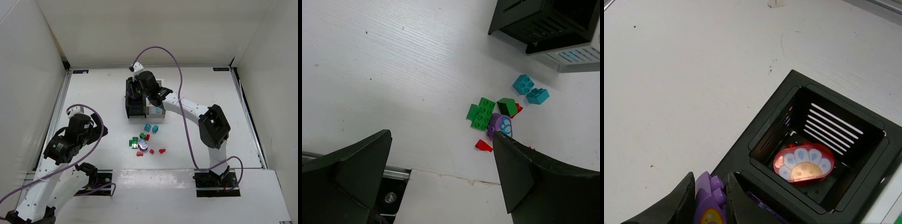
With 4 centimetres more along my pointing direction, would I still be short of the black bin at pixel x=773, y=179? Reply YES or NO.

NO

Is the black bin at pixel x=773, y=179 positioned to the left or right of the gripper in this frame?

right

